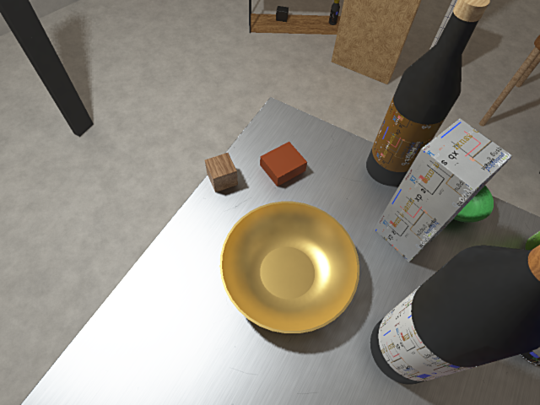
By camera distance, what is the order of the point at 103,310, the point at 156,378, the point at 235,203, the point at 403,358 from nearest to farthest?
the point at 403,358, the point at 156,378, the point at 103,310, the point at 235,203

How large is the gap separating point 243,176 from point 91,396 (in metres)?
0.370

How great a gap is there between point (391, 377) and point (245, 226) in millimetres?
274

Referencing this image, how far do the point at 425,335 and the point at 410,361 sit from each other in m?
0.072

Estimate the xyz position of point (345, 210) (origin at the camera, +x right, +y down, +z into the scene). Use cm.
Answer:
(12.0, 1.3, 61.5)

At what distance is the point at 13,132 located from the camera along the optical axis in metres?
1.729

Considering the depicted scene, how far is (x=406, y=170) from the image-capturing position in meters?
0.606

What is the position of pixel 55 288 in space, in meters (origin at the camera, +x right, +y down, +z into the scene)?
(-0.766, 0.306, 1.381)

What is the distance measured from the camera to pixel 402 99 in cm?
50.7

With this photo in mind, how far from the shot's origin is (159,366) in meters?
0.490

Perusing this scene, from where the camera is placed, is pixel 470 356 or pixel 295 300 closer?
pixel 470 356

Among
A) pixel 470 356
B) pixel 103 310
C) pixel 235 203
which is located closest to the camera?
pixel 470 356

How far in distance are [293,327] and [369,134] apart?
1.459 m

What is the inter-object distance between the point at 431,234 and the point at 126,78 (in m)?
1.819

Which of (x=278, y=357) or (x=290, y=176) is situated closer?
(x=278, y=357)

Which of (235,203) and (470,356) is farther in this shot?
(235,203)

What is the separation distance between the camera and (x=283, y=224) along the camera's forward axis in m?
0.579

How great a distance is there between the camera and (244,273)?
0.544 m

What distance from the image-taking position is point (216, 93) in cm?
189.6

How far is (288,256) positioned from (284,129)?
0.246 m

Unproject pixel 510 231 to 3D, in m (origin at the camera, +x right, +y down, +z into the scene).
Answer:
(0.377, 0.046, 0.606)

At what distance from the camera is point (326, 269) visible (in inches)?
21.88

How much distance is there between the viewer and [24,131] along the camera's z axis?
68.27 inches
